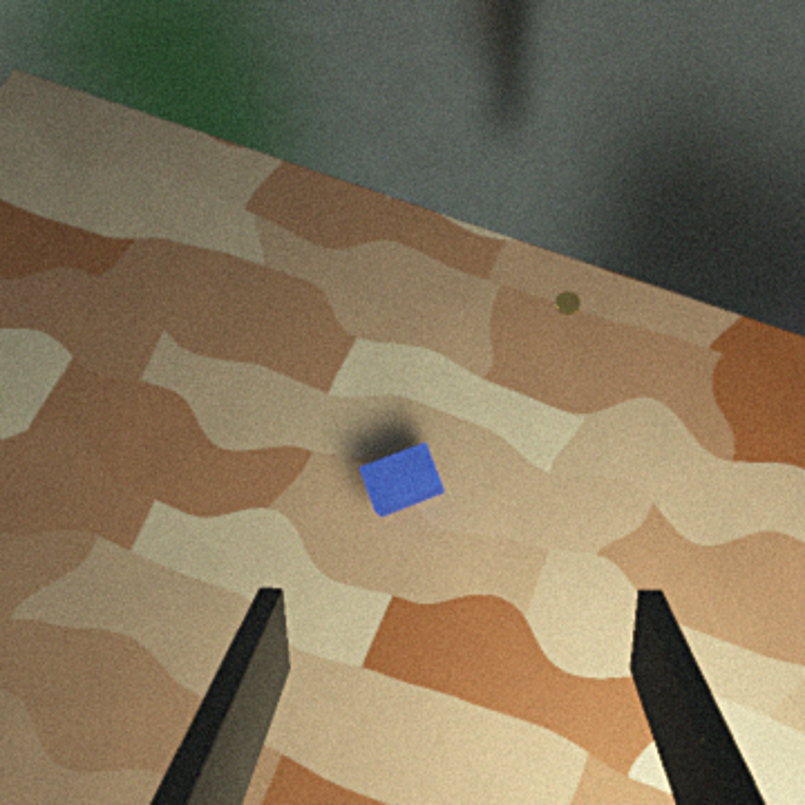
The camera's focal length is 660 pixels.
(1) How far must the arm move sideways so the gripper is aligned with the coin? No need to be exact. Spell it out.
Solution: eight centimetres to the right
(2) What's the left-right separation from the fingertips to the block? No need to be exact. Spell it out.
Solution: four centimetres to the left
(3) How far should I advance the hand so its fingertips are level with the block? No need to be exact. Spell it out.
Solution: twenty-seven centimetres
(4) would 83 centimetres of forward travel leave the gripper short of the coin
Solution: no
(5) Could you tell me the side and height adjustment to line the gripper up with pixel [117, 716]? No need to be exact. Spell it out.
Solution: twenty-three centimetres to the left, twenty-three centimetres down
